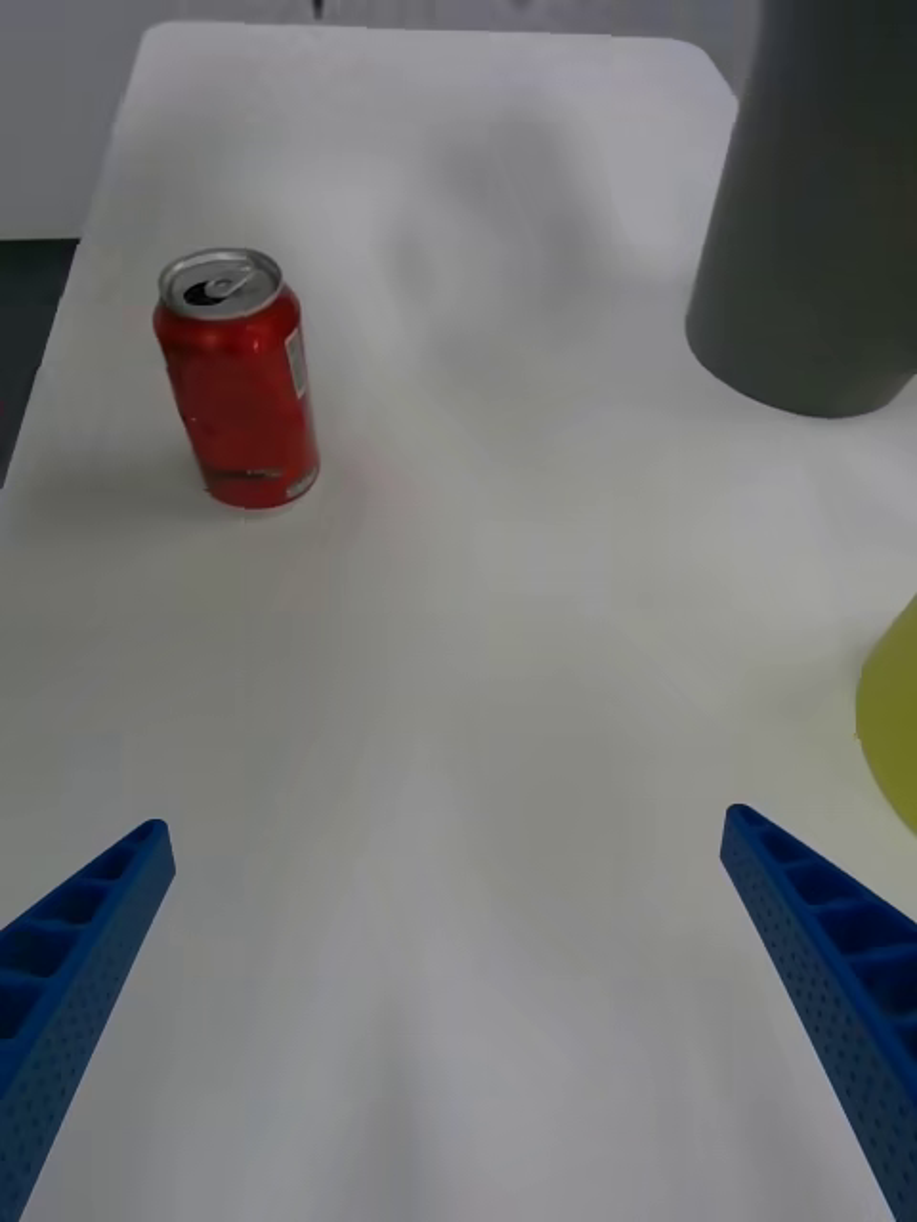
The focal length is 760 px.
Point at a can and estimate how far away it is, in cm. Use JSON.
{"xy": [234, 354], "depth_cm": 32.3}
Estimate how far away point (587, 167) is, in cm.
67.3
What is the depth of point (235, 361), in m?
0.33
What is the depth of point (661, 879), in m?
0.31
